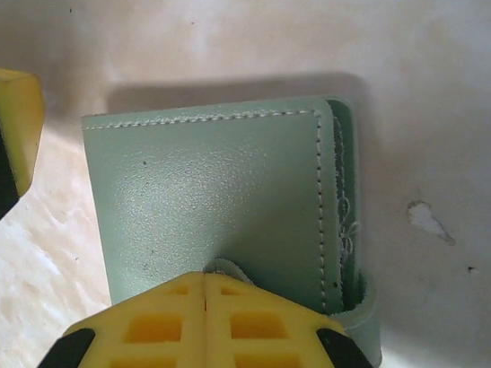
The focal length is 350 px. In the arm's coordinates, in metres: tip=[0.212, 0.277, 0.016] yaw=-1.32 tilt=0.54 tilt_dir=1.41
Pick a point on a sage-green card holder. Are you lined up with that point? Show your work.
Sage-green card holder: pixel (206, 197)
Spot straight below the gripper: (233, 261)
Offset right in the picture: about -0.002 m
Offset up in the picture: about 0.024 m
Picture right, in the arm's axes = (cos(yaw), sin(yaw)) = (cos(-1.32), sin(-1.32)) = (0.248, -0.969)
Picture up, in the arm's axes = (-sin(yaw), cos(yaw)) = (0.969, 0.248)
Move = offset right * picture right + offset up * picture up = -0.002 * (0.248, -0.969) + 0.024 * (0.969, 0.248) = (0.023, 0.008) m
Target = tip + move = (0.212, 0.277) + (0.023, 0.008) = (0.235, 0.285) m
Distance to move = sqrt(0.023^2 + 0.008^2) = 0.024 m
Lined up (within 0.02 m)? 0.024 >= 0.02, so no
